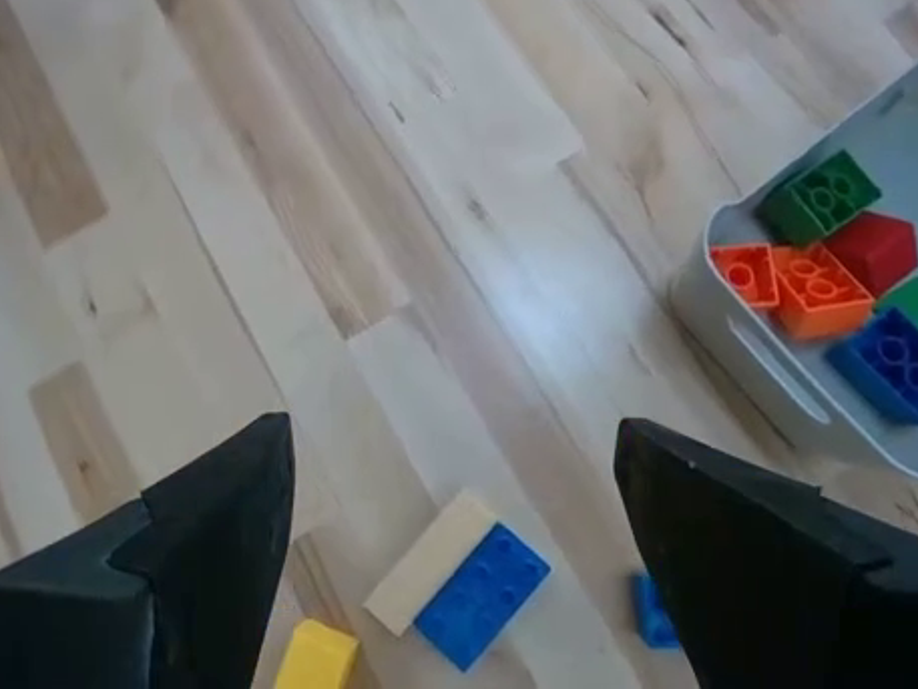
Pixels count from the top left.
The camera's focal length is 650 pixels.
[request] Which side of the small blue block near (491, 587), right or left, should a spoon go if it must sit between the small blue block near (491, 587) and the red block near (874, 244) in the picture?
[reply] right
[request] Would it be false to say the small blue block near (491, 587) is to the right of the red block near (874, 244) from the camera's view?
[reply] yes
